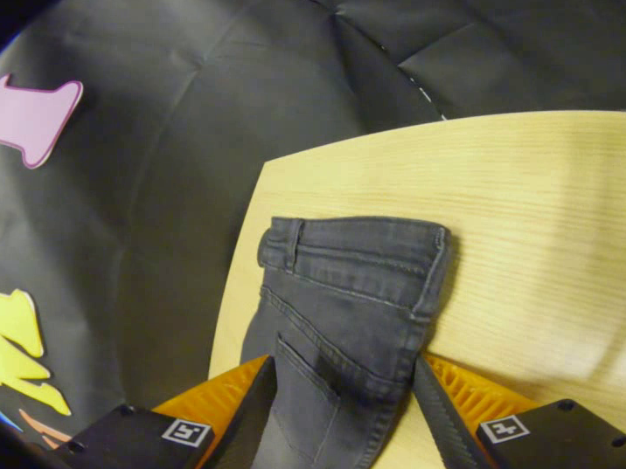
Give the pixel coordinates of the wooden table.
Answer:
[569,231]

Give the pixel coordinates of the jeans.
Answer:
(342, 318)

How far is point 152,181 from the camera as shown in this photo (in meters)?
0.375

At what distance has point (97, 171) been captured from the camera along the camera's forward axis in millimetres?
345

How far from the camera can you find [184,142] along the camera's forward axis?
0.387 m

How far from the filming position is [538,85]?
465mm
